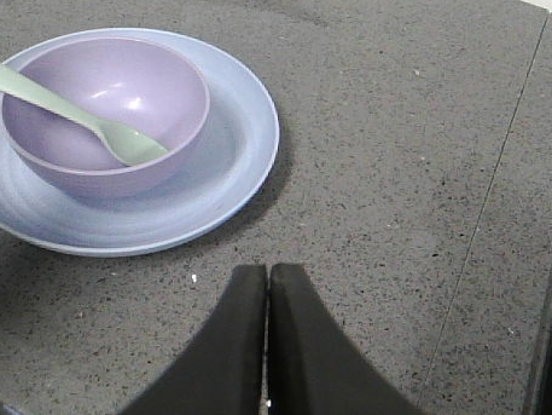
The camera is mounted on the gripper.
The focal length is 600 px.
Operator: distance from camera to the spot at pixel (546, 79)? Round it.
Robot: 55 centimetres
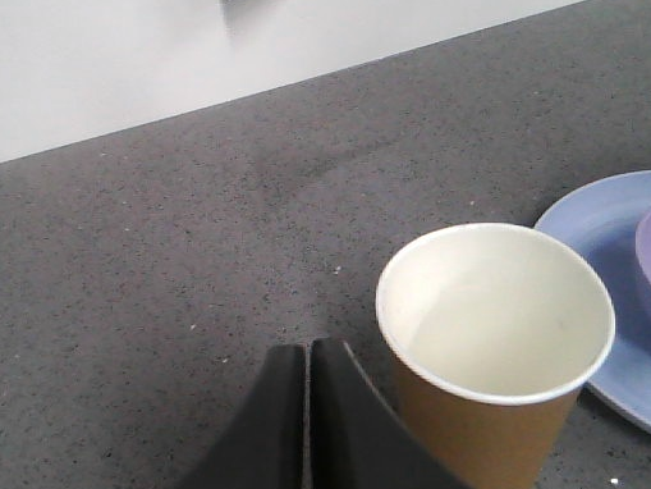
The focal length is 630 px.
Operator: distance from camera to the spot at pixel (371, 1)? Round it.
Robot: 62 centimetres
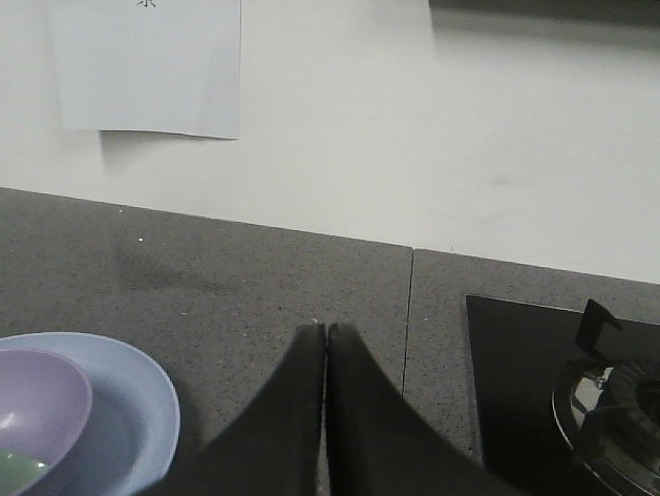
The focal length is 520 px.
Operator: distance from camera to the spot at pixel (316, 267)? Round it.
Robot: 60 centimetres
